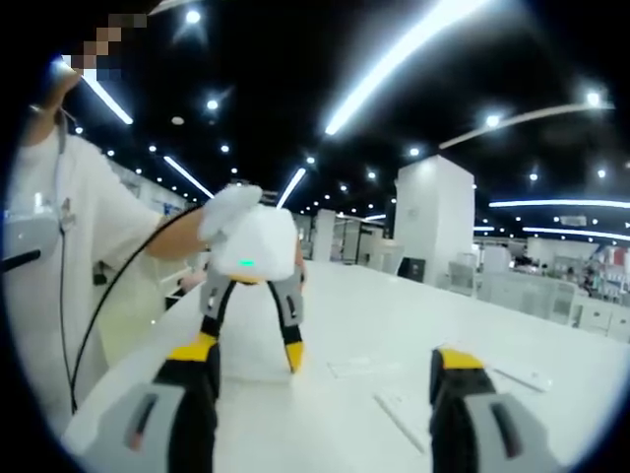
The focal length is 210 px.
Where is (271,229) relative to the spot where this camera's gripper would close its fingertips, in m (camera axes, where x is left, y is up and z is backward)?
(0.052, 0.074, -0.032)

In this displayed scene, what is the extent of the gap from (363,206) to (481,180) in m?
3.048

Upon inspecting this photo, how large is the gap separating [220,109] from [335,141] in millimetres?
1885

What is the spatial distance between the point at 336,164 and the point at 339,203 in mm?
1629

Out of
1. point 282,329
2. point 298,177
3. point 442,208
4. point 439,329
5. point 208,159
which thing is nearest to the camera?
point 282,329

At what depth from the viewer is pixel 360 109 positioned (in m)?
2.200

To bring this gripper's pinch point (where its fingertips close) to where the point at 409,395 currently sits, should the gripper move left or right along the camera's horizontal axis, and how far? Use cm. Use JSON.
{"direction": "right", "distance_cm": 9.8}

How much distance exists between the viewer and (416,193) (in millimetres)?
2783

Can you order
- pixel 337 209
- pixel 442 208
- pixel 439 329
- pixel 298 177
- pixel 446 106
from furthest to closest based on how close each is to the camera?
pixel 337 209 > pixel 298 177 > pixel 442 208 > pixel 446 106 > pixel 439 329

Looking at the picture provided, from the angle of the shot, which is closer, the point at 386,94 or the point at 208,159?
the point at 386,94

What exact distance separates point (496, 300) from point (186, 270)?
1883 millimetres

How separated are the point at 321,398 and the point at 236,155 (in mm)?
4317

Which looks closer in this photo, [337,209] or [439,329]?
[439,329]

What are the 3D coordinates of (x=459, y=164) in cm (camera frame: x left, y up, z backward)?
(-237.6, 154.5, -282.6)

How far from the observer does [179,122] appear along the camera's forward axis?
219.9cm

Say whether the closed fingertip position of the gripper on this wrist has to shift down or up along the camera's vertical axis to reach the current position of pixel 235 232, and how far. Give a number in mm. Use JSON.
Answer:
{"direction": "up", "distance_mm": 70}

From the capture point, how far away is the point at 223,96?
6.179 feet

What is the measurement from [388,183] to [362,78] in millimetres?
3011

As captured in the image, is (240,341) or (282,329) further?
(240,341)

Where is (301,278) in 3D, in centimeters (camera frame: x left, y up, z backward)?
(2.5, -3.1, -24.1)

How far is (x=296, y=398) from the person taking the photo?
0.623 feet

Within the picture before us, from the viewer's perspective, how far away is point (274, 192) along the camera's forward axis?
5.141 metres

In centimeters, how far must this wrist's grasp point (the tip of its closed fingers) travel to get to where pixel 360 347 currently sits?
24.8

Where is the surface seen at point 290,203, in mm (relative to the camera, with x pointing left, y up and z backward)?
(858, 1285, -5324)

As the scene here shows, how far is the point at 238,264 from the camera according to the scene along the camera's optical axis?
145mm

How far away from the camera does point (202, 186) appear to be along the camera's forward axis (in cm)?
457.7

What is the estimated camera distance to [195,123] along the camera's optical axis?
2.344 metres
